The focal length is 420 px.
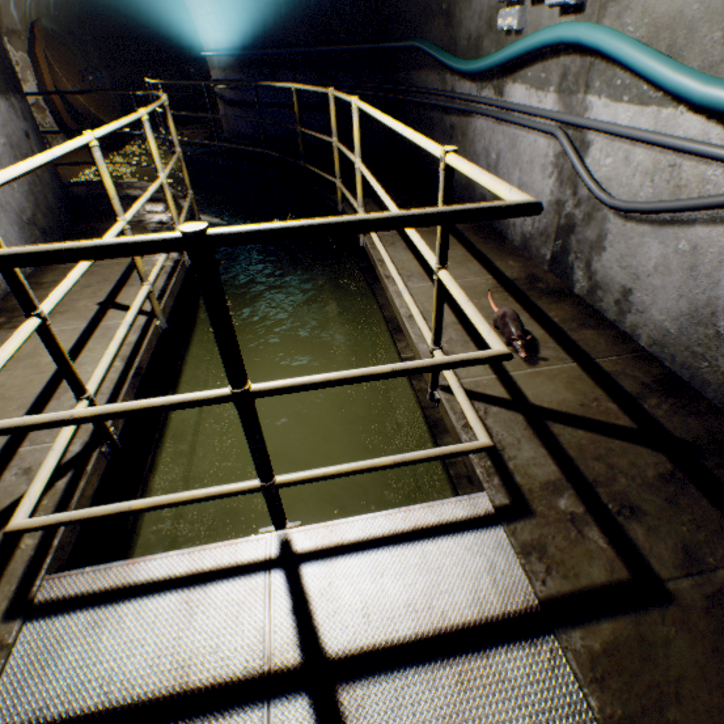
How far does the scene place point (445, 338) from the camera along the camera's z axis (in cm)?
280

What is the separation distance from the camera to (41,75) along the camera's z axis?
1072 cm

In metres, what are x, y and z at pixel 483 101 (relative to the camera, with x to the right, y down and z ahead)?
(1.18, -2.51, 3.97)

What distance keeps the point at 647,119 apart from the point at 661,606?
2.46 metres

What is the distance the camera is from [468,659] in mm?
1358

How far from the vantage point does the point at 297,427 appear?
360 centimetres

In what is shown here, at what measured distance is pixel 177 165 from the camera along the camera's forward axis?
41.2 ft

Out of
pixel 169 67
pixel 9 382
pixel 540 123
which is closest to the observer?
pixel 9 382

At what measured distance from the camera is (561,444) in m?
2.02

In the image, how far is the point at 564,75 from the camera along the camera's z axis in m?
2.93

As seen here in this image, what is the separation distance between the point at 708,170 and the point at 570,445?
5.00ft

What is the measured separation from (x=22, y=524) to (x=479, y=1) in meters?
5.09

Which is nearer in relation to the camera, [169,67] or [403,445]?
[403,445]

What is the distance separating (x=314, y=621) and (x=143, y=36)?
69.7ft

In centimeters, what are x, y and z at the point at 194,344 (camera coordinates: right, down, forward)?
(-176, -18, 446)

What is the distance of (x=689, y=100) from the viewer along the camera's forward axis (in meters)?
1.89

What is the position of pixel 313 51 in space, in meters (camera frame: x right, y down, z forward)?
(-0.80, -5.18, 6.95)

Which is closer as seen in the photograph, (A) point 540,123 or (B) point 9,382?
(B) point 9,382

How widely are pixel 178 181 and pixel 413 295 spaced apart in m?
9.13

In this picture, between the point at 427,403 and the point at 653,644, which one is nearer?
the point at 653,644

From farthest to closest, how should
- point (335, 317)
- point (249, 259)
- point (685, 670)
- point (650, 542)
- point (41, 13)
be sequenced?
point (41, 13), point (249, 259), point (335, 317), point (650, 542), point (685, 670)

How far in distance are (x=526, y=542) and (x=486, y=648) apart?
1.39ft

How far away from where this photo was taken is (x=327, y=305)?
5277mm
